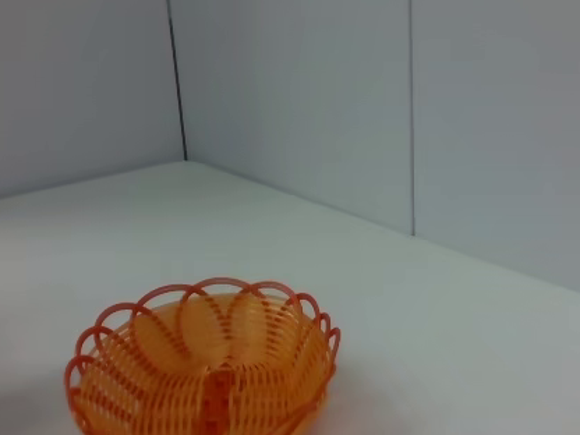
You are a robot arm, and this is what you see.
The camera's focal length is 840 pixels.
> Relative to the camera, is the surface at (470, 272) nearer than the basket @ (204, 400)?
No.
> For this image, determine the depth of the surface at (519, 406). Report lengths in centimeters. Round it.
44 cm.
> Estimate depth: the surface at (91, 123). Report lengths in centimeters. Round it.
91 cm.
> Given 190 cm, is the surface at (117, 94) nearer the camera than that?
Yes.
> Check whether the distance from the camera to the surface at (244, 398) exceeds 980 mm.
No.
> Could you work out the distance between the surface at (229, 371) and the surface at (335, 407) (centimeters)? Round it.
6 cm.
